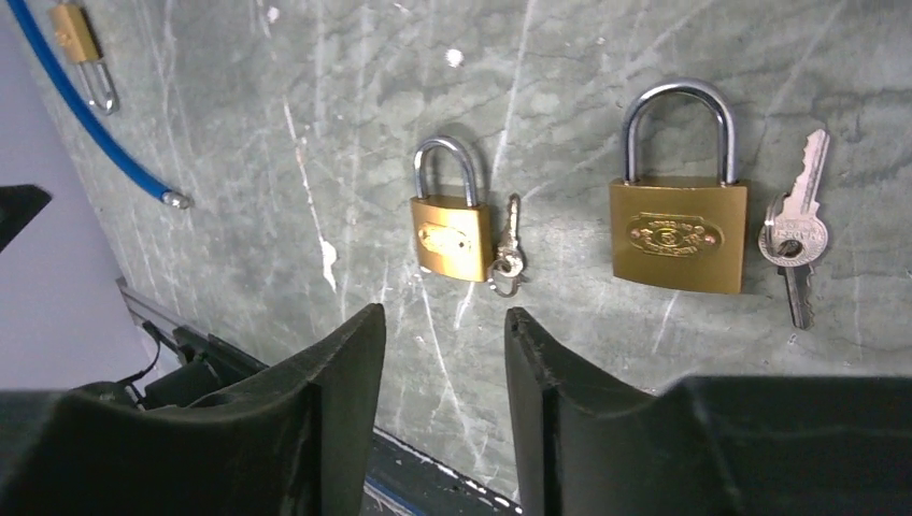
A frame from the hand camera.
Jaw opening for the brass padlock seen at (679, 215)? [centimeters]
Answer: Maybe 3.5 cm.
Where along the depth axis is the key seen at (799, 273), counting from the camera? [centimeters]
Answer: Maybe 12.4 cm.
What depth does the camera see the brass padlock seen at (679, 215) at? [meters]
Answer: Depth: 0.129 m.
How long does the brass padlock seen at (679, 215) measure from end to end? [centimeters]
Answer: Around 5.8 cm, longest side.
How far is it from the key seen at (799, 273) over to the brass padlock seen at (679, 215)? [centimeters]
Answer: Roughly 3.5 cm in a straight line.
